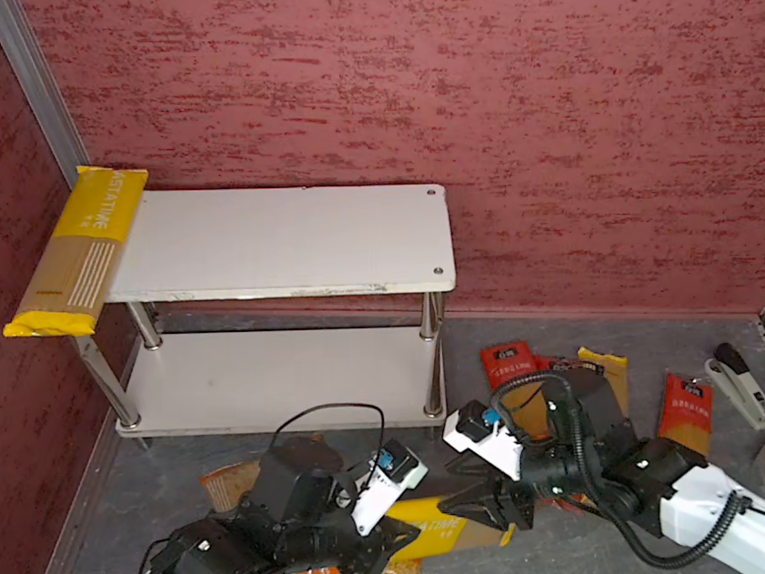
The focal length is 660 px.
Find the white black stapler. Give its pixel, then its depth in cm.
(724, 365), 111.7 cm
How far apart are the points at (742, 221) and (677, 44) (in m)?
0.348
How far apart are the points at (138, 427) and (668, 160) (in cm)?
90.7
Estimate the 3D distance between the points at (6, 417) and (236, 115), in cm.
52.1
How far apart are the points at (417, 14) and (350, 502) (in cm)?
61.8
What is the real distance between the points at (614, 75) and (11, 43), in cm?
80.6
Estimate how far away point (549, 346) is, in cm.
121.1
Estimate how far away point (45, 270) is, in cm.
76.7
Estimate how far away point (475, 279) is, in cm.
119.8
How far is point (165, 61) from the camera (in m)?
0.896
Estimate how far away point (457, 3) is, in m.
0.833
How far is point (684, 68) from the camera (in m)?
0.902
